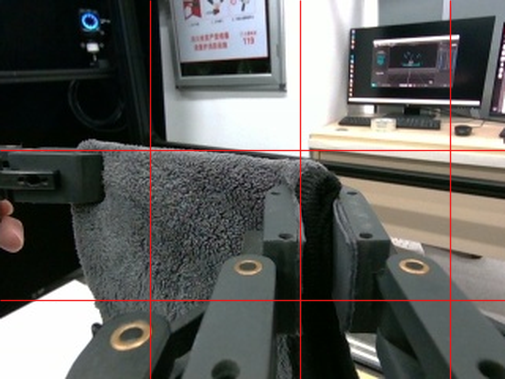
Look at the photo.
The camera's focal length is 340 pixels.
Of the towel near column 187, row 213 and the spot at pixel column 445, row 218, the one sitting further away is the spot at pixel column 445, row 218.
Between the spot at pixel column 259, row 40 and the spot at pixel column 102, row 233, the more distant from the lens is the spot at pixel column 259, row 40.
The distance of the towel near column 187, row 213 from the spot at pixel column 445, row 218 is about 1.4 m.
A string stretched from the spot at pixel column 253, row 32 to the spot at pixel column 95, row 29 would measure 0.6 m.
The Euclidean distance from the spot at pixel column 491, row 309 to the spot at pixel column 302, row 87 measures 1.3 m.
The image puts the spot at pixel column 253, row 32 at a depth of 1.4 m.
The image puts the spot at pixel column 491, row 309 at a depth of 1.4 m.
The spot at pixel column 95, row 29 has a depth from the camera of 1.5 m.
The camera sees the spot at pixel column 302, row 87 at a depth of 1.4 m.
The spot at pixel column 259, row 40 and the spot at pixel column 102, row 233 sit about 1.4 m from each other.
